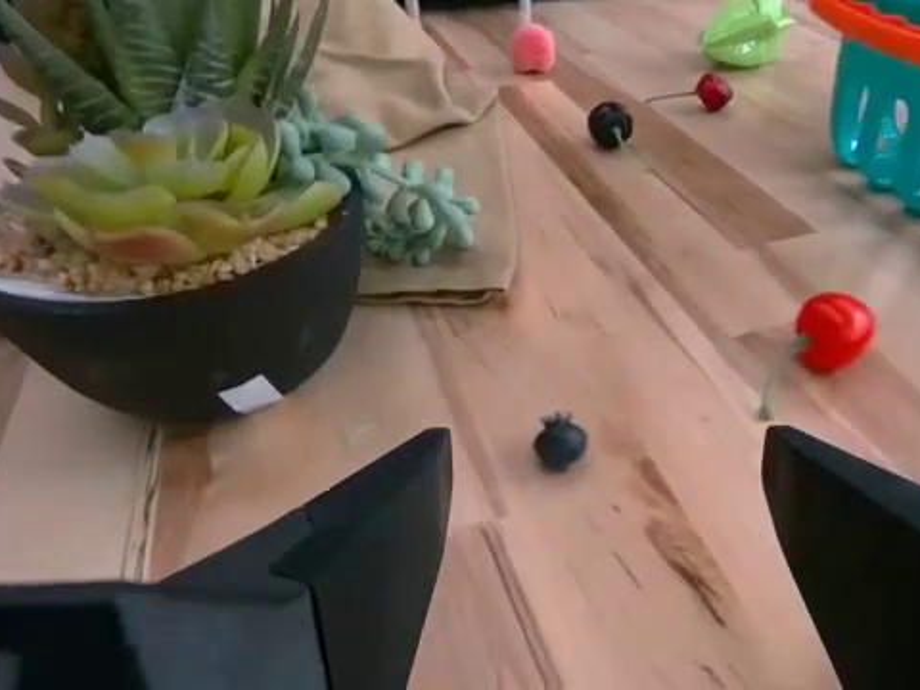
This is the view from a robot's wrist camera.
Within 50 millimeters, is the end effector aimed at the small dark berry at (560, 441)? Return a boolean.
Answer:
true
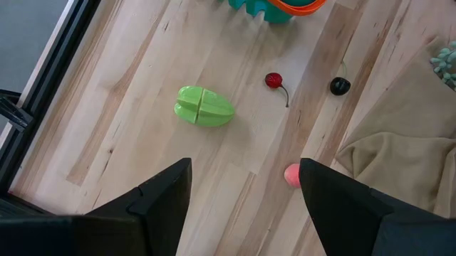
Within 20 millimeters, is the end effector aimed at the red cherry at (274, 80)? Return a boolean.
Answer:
false
